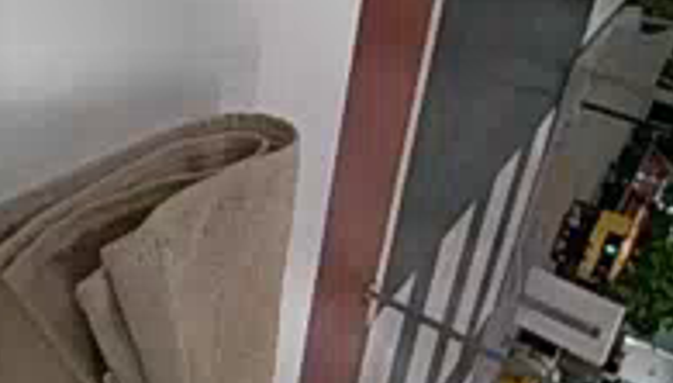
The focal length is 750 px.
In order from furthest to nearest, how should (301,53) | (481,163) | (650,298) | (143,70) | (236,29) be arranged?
1. (650,298)
2. (481,163)
3. (301,53)
4. (236,29)
5. (143,70)

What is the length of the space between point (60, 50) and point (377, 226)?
10.775ft

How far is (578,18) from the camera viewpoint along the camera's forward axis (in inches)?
229.43

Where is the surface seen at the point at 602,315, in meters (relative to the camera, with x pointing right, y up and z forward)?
(2.414, -1.134, 7.656)

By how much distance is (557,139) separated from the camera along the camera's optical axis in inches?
266.88

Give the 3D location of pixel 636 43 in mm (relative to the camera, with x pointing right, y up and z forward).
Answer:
(3119, 1598, 8490)

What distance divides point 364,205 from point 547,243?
562.3cm

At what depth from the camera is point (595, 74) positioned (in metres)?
7.21

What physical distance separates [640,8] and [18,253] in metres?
8.84

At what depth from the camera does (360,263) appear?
3554mm

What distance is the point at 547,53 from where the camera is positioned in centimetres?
528.3

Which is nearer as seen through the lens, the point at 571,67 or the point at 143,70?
the point at 143,70

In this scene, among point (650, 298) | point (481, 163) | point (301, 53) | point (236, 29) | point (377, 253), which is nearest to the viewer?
point (236, 29)

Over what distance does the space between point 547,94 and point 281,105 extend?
562.6 centimetres

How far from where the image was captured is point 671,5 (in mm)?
8285

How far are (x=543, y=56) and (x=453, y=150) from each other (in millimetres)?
1560

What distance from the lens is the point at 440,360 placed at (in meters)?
6.15

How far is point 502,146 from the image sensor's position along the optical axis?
16.868 ft

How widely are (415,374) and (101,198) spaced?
543.7cm

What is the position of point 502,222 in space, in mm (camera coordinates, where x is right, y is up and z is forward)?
(1228, -222, 6098)

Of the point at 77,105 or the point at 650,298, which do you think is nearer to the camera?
the point at 77,105

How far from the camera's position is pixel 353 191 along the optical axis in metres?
3.09

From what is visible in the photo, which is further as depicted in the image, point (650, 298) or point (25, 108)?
point (650, 298)
